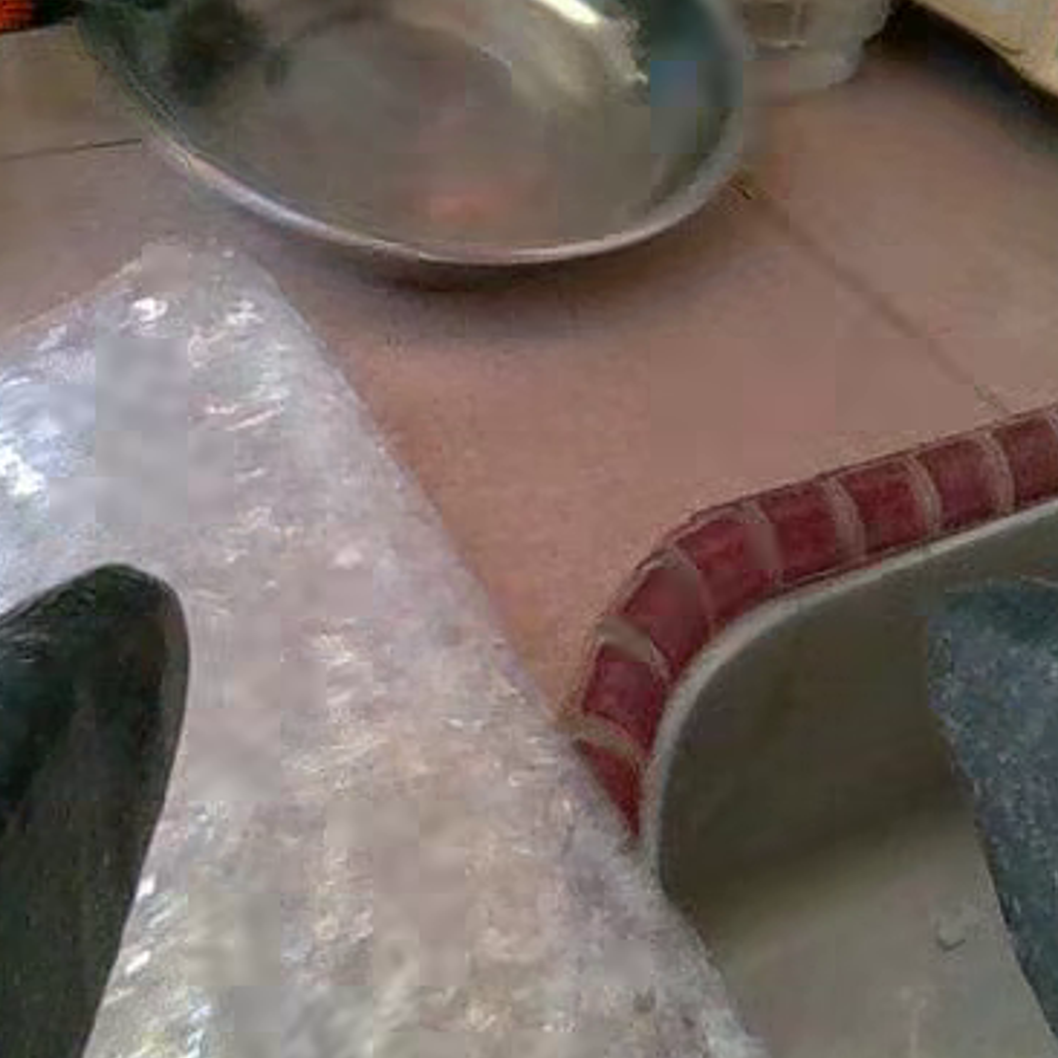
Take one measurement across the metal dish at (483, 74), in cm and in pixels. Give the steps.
True size ≈ 15.6 cm
Edge pixels: (130, 85), (748, 66)
Apparent size = √((748 − 130)² + (85 − 66)²) = 618 px
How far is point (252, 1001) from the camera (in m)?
0.130
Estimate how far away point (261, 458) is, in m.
0.197
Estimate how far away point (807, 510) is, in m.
0.227
